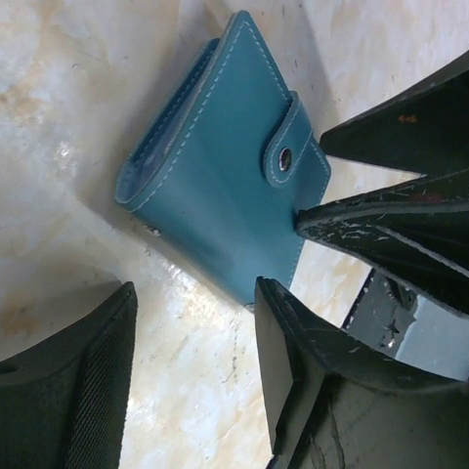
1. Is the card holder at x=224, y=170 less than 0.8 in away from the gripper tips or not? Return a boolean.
False
